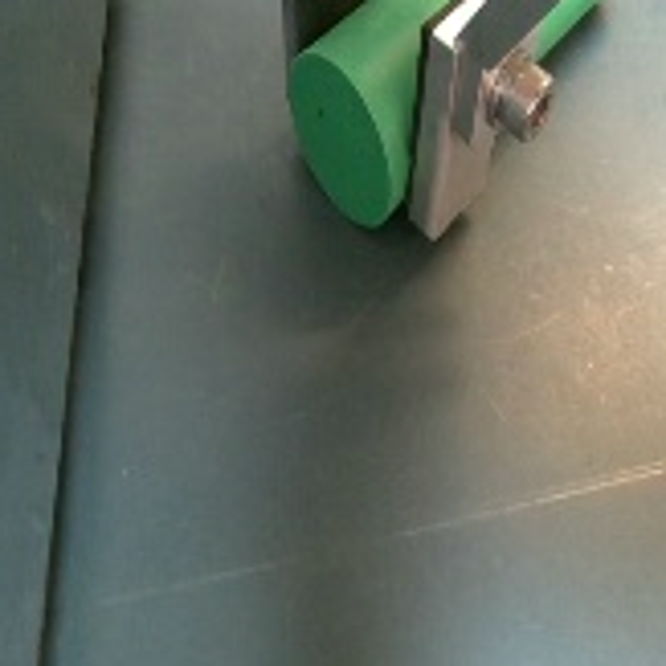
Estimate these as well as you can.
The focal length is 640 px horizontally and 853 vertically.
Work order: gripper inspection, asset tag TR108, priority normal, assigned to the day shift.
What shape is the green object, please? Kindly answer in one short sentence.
The green object is shaped like a cylinder.
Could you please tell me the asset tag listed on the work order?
Asset tag TR108
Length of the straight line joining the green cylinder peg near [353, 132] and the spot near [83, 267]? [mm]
The green cylinder peg near [353, 132] and the spot near [83, 267] are 64 mm apart.
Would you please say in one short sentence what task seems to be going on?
A gripper seems to be holding or moving a green rod over a flat surface.
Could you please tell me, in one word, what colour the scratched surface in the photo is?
Grey
